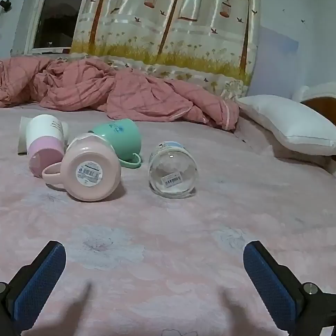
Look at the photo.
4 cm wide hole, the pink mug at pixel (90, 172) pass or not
no
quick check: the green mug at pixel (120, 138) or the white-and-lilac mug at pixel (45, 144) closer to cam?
Between the green mug at pixel (120, 138) and the white-and-lilac mug at pixel (45, 144), the lens is nearest to the white-and-lilac mug.
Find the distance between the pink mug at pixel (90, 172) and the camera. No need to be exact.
The distance between the lens and the pink mug at pixel (90, 172) is 26 cm.
